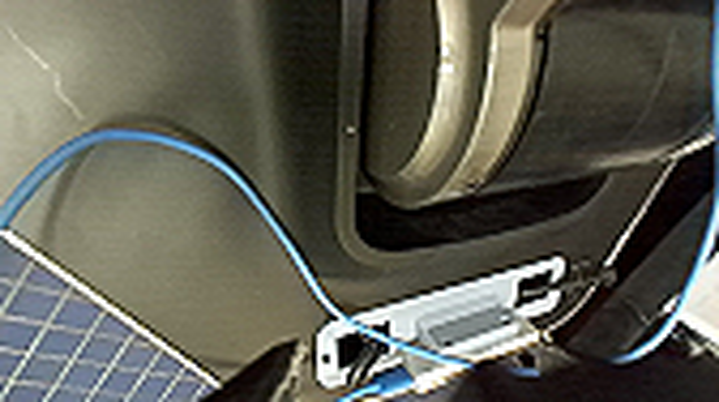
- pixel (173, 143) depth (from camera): 6.2 inches
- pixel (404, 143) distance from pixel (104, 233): 5.5 inches
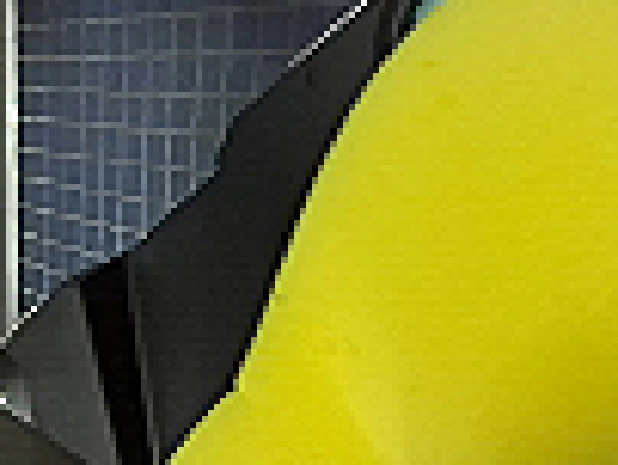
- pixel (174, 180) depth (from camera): 30.8 inches
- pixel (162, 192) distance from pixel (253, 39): 10.2 inches
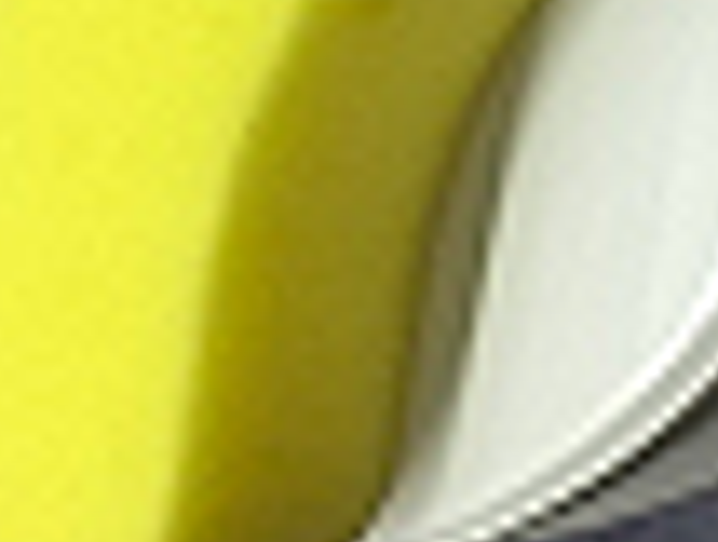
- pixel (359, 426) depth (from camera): 9.4 inches
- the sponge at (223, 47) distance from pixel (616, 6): 2.9 inches
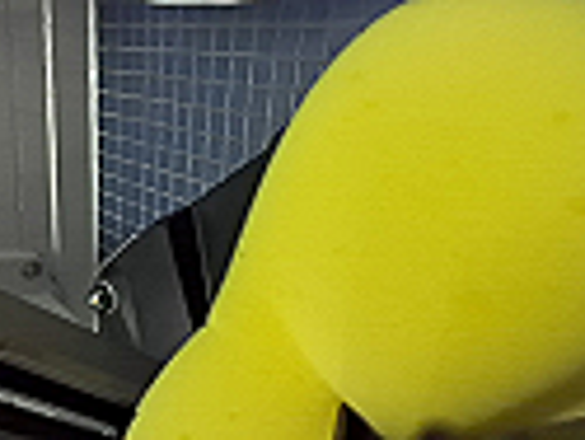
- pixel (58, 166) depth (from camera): 40.8 inches
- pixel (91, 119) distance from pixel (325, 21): 27.7 inches
